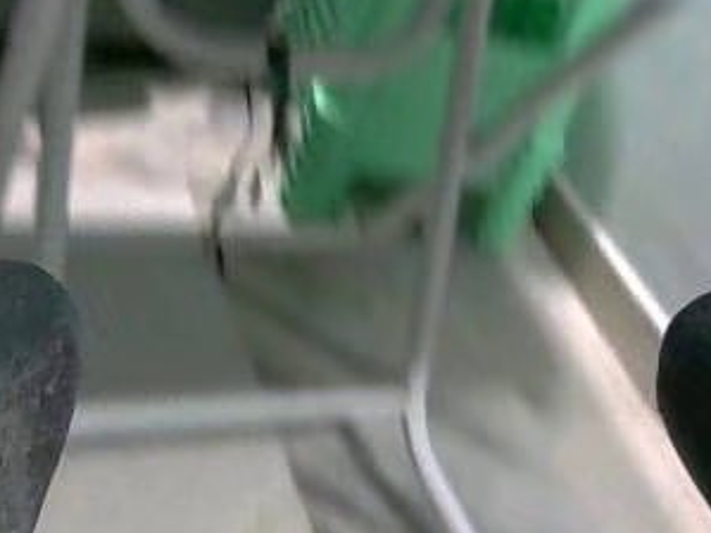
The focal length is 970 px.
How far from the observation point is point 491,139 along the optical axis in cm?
82.6

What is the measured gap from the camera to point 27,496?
0.085 meters

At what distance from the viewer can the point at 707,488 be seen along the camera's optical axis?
97mm

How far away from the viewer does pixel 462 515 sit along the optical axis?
940mm

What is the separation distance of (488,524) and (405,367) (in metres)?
0.199

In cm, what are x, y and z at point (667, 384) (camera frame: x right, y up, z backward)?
(3.2, -1.2, -10.3)

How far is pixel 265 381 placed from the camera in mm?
1033

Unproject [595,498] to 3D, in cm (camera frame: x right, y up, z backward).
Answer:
(25.7, -24.7, -106.4)

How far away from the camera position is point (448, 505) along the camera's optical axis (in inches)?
36.99

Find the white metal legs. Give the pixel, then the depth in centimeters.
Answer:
[424,331], 89.9 centimeters

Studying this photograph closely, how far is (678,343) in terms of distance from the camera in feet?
0.332

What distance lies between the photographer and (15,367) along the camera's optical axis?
7.9 centimetres
